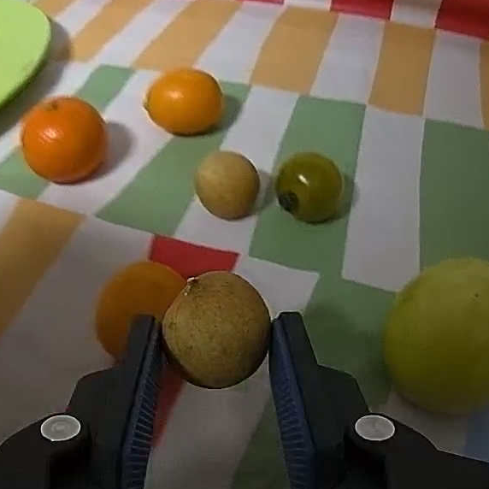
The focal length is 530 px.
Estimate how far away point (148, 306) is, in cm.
16.3
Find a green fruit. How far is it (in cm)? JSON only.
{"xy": [456, 332], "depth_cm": 13.4}
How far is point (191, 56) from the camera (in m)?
0.32
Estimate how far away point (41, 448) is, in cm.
7.2
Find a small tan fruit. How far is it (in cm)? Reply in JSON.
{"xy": [215, 329], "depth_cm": 11.2}
